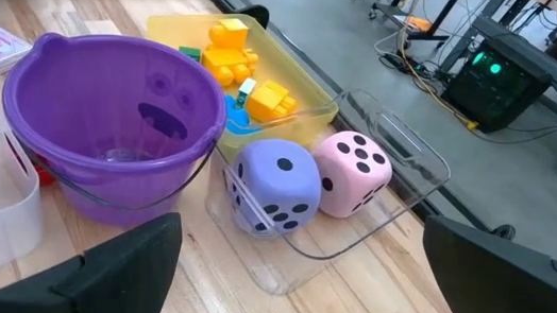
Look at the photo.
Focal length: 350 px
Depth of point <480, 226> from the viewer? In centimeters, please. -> That's 187.9 cm.
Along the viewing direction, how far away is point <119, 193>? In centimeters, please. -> Looks like 26.1 cm.
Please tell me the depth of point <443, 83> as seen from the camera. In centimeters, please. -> 289.4 cm, roughly.
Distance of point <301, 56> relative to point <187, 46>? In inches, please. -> About 81.7 in, straight-line.
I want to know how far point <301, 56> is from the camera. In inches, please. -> 99.7 in, roughly.
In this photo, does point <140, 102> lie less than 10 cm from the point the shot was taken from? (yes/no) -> no
